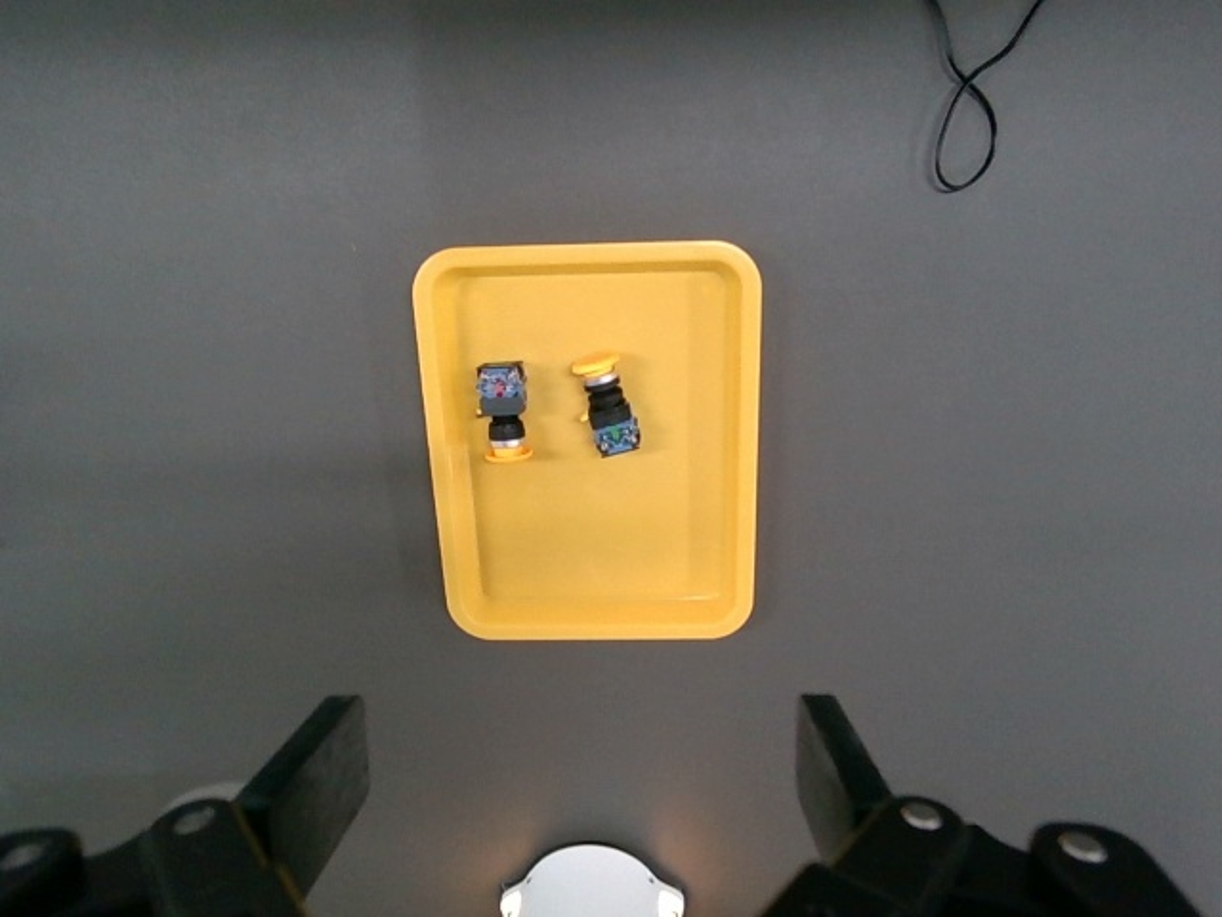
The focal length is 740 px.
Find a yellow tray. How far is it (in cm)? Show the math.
Pixel: (569, 543)
Opposite edges: (587, 245), (592, 636)
Size in the image = sqrt((592 - 587)^2 + (636 - 245)^2) = 391 px
Real size: about 33.3 cm
Depth = focal length * real size / size in the image = 740 * 33.3 / 391 = 63.0 cm
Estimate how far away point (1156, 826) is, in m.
0.716
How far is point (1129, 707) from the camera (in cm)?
67.9
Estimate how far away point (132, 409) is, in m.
0.636
